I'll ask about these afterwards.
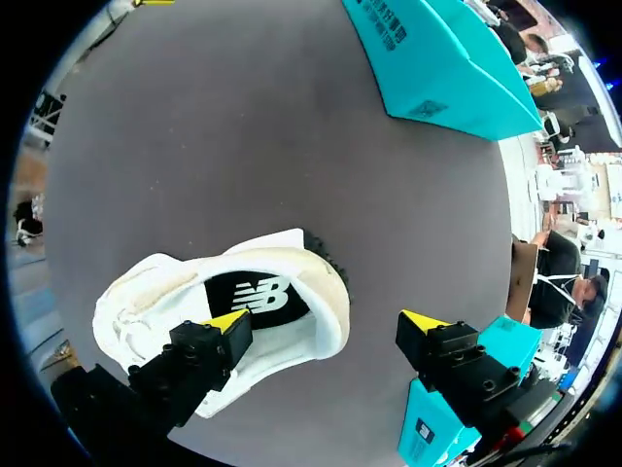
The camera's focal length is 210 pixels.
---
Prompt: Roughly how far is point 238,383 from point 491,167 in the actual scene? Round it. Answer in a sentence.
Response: Point 491,167 lies at a distance from point 238,383 of about 50 cm.

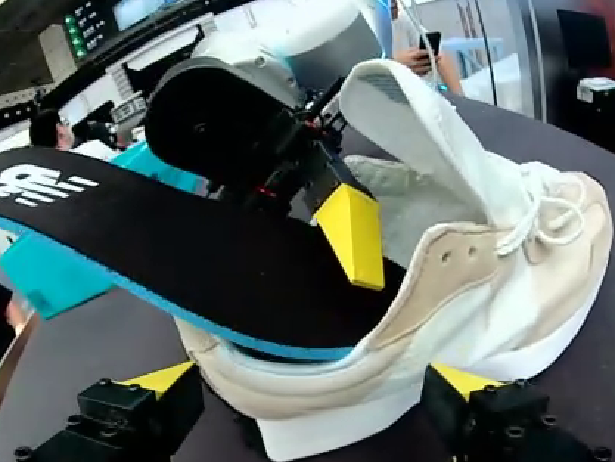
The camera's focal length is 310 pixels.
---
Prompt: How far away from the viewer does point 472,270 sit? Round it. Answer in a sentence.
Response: The range from the camera to point 472,270 is 11 cm.

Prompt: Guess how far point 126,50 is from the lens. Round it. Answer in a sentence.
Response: In this image, the depth of point 126,50 is roughly 534 cm.

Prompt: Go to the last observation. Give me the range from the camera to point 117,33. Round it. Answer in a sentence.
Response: Measured from the camera, point 117,33 is 494 cm away.

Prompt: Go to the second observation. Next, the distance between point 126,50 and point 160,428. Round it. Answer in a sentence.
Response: The segment joining point 126,50 and point 160,428 has a length of 788 cm.

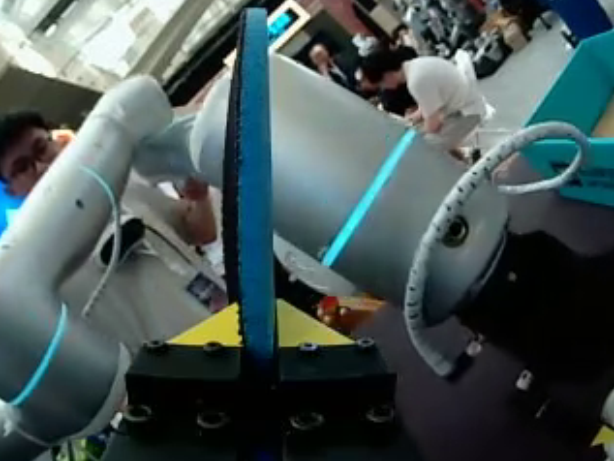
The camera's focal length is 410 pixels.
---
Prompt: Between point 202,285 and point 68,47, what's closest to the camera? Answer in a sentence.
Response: Of point 202,285 and point 68,47, nearest the camera position is point 202,285.

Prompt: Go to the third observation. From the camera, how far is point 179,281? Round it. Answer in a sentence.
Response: Looking through the camera, point 179,281 is about 96 cm away.

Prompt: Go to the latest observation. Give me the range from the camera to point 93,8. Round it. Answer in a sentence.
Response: Relative to the camera, point 93,8 sits at a depth of 507 cm.

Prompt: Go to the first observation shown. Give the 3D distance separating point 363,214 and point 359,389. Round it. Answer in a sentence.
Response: The 3D distance between point 363,214 and point 359,389 comes to 25 cm.

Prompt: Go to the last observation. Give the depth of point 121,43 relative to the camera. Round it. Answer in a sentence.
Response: The z-distance from the camera to point 121,43 is 583 cm.

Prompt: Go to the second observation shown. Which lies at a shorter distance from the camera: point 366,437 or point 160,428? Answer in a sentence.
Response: Of point 366,437 and point 160,428, the camera is closer to point 160,428.

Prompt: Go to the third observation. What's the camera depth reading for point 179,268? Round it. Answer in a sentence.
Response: Point 179,268 is at a depth of 98 cm.

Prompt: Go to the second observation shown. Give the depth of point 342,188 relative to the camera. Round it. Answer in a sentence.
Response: Point 342,188 lies at roughly 13 cm from the camera.

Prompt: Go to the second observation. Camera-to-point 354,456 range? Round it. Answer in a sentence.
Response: The distance between the lens and point 354,456 is 14 cm.

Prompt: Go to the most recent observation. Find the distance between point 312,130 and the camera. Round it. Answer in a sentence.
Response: The photo places point 312,130 at a depth of 22 cm.

